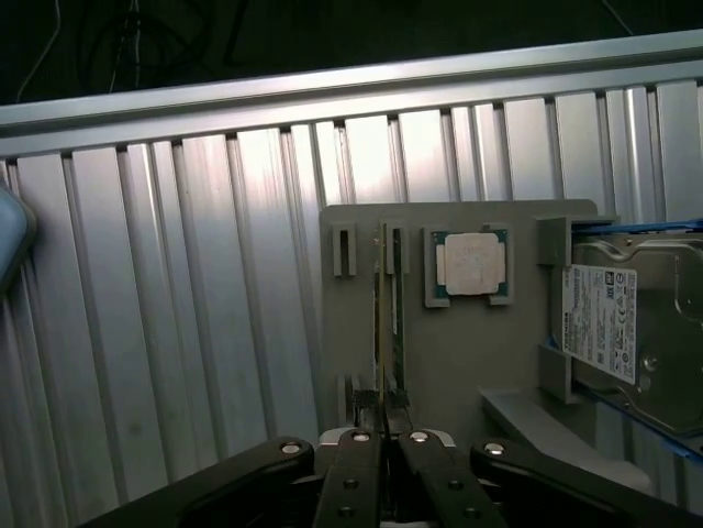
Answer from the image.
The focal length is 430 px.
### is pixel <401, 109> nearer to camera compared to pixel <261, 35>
Yes.

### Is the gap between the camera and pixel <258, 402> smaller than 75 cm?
Yes.

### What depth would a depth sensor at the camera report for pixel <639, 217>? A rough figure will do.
33 cm.

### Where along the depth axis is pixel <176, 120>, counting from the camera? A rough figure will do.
31 cm.

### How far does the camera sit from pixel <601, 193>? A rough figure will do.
33 cm.

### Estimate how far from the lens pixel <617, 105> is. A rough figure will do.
33 cm.

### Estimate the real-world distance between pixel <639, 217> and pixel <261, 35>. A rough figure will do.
107 cm.

